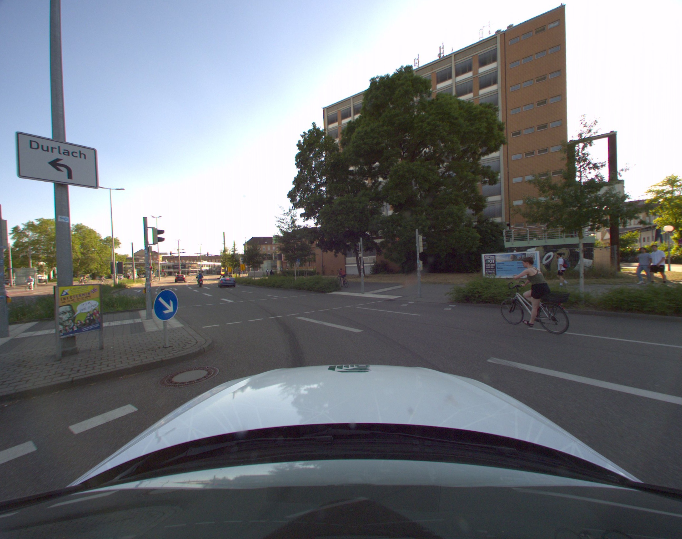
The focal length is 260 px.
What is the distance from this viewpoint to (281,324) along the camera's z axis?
7.48m

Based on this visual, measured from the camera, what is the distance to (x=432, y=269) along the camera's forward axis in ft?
104

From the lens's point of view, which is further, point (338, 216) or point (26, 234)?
point (26, 234)

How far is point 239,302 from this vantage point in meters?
14.0

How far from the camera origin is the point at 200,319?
878 cm

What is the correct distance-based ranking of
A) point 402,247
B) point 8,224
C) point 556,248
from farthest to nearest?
1. point 402,247
2. point 556,248
3. point 8,224

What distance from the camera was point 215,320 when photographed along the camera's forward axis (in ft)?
28.1

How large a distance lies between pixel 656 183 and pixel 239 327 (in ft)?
165

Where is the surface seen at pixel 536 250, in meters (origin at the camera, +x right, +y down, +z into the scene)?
(12.39, -1.15, 16.54)

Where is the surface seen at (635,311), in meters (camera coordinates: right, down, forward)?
(8.40, 1.24, 7.41)

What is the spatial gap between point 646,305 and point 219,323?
1253 cm

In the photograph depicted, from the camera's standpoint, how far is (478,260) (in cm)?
2583

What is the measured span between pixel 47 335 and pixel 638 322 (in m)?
15.6

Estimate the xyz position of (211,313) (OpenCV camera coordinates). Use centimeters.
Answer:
(-528, 177, 1000)

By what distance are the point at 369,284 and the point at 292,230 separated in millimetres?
7877

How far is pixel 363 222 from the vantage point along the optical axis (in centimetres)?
2175

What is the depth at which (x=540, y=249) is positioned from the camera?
17359 mm

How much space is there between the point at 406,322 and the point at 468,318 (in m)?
1.98

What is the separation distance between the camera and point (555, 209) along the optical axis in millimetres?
9339

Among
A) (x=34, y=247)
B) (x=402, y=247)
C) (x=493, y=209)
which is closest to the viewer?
(x=402, y=247)

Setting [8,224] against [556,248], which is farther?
[556,248]

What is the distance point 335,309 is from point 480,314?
522cm
